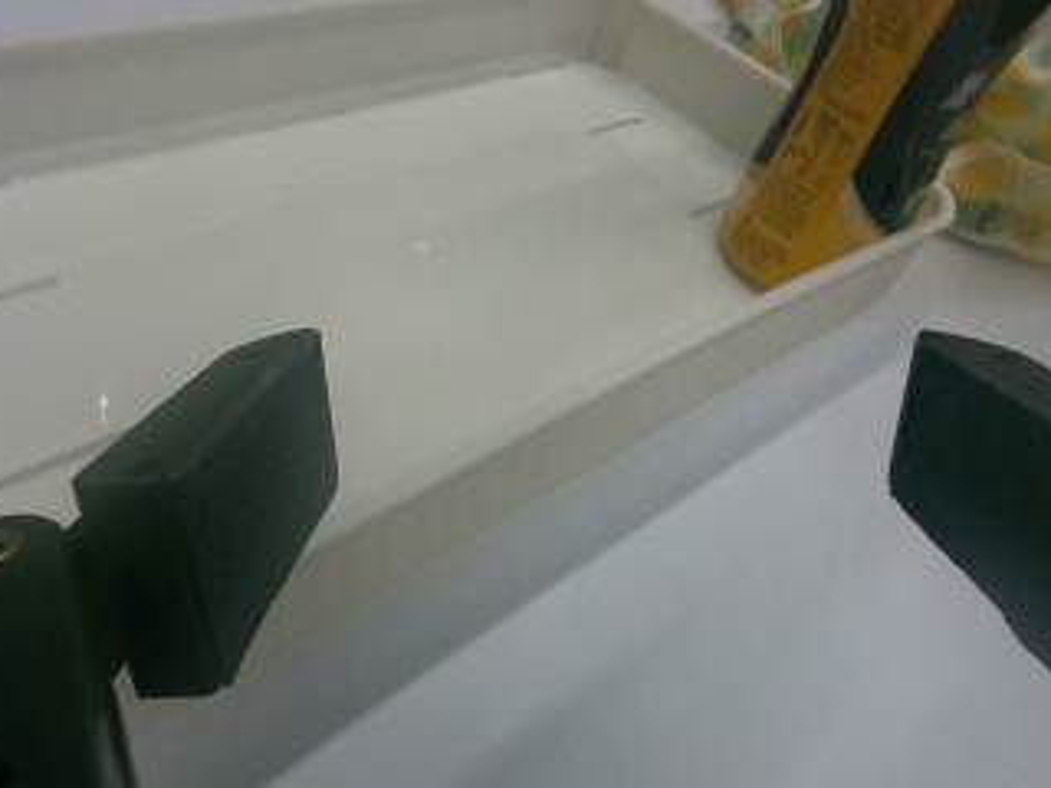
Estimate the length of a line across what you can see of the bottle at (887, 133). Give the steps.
True size ≈ 4.8 cm
Opposite edges: (802, 78), (937, 166)
Size in pixels = √((937 − 802)² + (166 − 78)²) = 161 px
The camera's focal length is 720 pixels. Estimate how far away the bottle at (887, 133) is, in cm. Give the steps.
Distance = focal length × true size / size in pixels = 720 × 4.8 / 161 = 21.5 cm
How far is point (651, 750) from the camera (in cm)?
14.6
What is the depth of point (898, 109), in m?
0.195
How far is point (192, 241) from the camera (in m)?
0.221
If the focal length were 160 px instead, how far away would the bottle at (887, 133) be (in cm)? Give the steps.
Distance = focal length × true size / size in pixels = 160 × 4.8 / 161 = 4.8 cm
